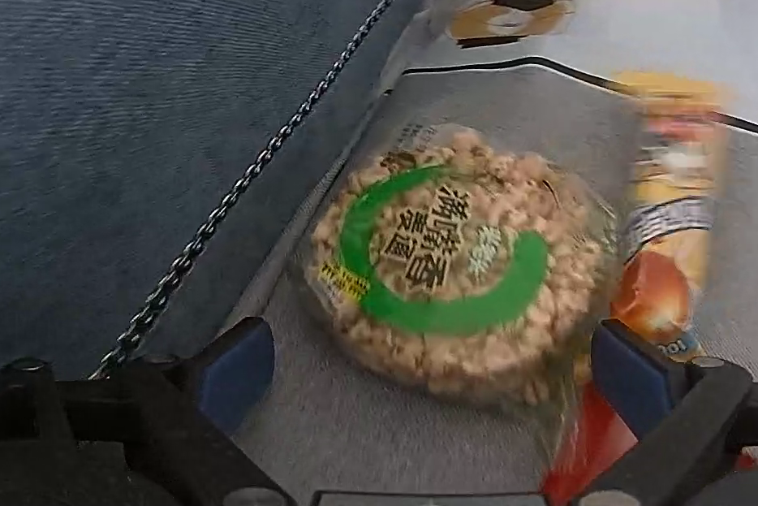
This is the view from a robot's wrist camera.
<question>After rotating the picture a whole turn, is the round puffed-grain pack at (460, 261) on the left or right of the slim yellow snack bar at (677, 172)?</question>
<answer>left</answer>
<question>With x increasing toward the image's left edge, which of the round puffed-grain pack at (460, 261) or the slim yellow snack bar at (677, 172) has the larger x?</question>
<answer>the round puffed-grain pack</answer>
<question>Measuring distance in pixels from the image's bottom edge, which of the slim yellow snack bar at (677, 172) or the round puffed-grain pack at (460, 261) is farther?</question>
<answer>the slim yellow snack bar</answer>
